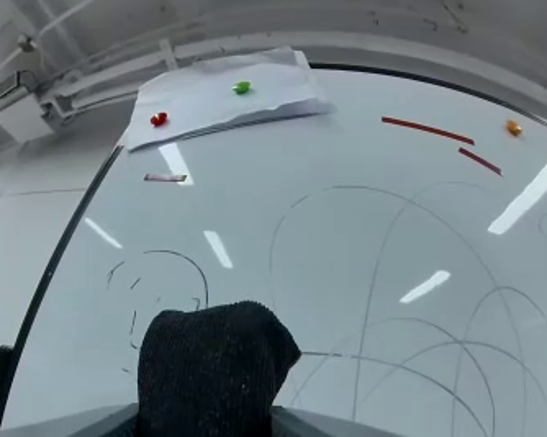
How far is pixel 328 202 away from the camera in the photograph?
0.858 ft

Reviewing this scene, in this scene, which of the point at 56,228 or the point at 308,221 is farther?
the point at 56,228

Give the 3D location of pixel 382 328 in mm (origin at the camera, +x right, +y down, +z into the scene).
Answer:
(91, 82, 187)

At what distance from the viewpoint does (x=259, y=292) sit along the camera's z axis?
208 mm

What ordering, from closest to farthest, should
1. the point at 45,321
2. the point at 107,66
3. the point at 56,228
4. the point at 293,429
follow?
the point at 293,429
the point at 45,321
the point at 56,228
the point at 107,66

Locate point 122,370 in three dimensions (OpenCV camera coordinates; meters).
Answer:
(-0.134, 0.135, 0.165)

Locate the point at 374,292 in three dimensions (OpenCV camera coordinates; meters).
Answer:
(0.087, 0.058, 0.205)

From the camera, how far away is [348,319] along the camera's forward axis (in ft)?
0.628

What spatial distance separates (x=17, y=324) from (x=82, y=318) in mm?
1739

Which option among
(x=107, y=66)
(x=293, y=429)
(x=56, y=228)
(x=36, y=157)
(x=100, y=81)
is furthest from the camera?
(x=36, y=157)

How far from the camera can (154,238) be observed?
249mm

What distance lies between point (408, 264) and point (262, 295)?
134 mm

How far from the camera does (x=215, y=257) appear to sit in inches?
9.09

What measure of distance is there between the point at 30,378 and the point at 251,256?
0.296 metres

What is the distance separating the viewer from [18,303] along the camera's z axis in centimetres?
106.0

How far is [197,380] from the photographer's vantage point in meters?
0.074

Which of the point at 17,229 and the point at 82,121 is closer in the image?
the point at 17,229

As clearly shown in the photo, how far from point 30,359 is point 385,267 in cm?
39.9

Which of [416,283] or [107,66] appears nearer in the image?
[416,283]

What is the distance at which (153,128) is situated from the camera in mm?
374

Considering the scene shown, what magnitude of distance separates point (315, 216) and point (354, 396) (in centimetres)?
16.3

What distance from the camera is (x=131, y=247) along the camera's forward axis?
244mm

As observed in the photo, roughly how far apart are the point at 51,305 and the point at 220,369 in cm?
28.0
